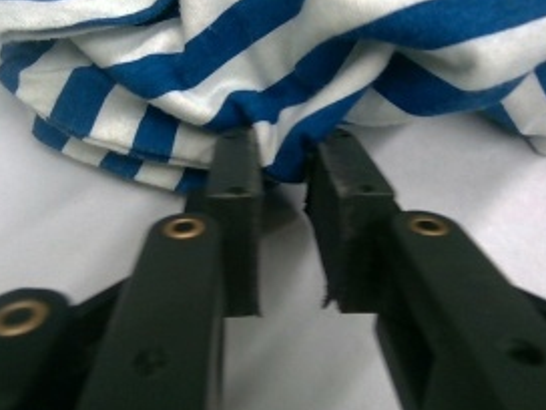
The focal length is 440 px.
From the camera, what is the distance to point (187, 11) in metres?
0.092

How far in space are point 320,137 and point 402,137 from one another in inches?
1.73

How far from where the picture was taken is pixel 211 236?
0.069 meters

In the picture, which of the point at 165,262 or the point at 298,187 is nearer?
the point at 165,262

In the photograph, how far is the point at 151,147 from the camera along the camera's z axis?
10.0 cm

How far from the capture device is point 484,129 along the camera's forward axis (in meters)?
0.133

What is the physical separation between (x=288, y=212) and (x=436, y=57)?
0.166 feet

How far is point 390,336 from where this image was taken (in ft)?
0.240

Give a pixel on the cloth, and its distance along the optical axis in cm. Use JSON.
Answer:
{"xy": [286, 31], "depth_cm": 9.4}

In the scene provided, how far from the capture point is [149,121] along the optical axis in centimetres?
10.1

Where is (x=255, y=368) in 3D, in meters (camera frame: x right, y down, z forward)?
(-0.004, 0.036, 0.097)

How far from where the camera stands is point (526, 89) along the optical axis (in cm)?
11.6

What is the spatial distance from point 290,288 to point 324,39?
5.7 centimetres

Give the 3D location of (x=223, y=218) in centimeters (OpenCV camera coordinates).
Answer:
(-0.8, 0.2, 7.4)

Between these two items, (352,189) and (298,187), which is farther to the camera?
(298,187)

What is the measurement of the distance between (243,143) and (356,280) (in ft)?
0.116

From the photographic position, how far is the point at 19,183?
0.105 m
